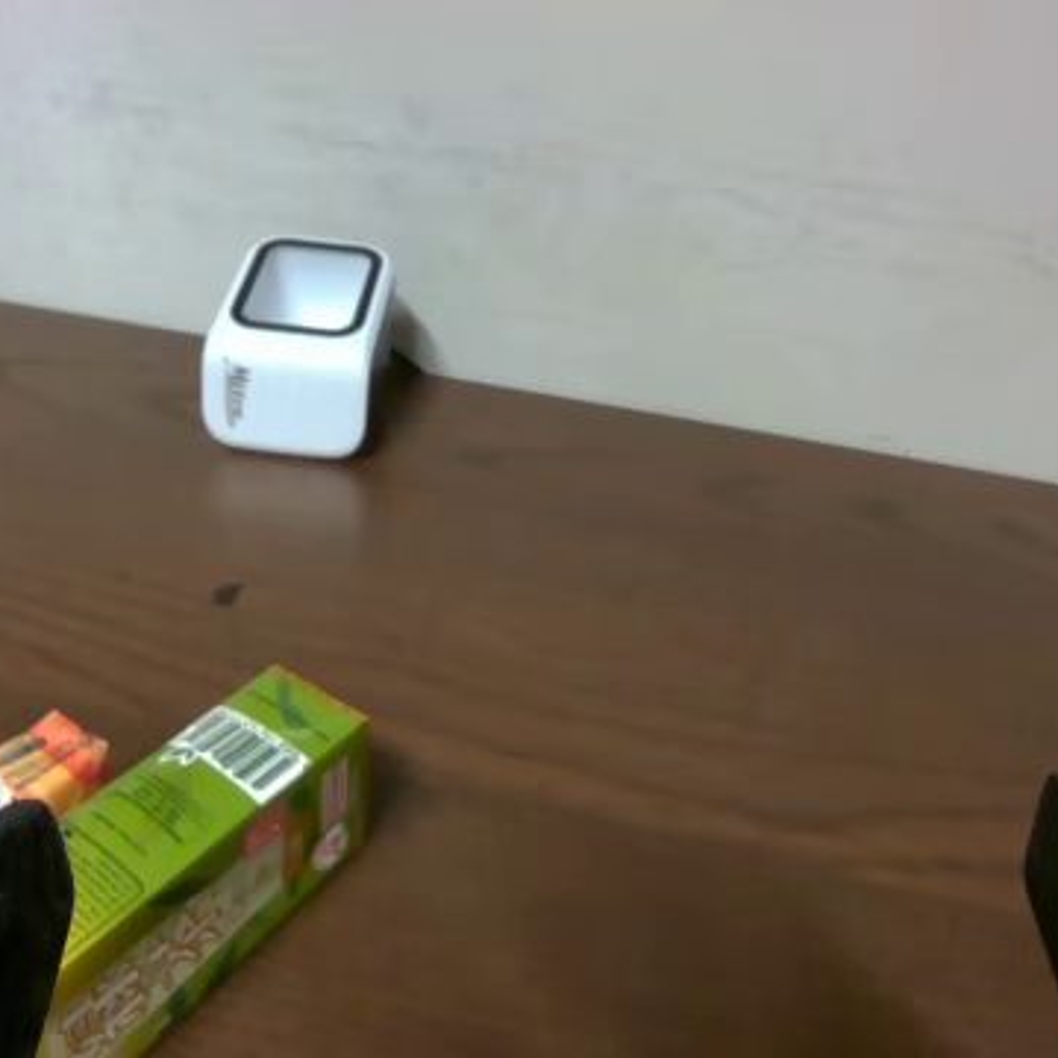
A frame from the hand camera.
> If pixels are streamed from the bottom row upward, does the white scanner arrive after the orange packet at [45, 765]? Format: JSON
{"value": "yes"}
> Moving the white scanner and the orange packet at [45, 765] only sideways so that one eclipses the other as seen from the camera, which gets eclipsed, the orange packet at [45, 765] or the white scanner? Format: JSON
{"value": "the white scanner"}
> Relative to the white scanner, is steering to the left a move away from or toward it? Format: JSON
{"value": "toward"}
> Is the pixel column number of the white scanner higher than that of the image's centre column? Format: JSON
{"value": "no"}
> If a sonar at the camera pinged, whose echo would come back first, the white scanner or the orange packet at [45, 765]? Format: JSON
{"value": "the orange packet"}
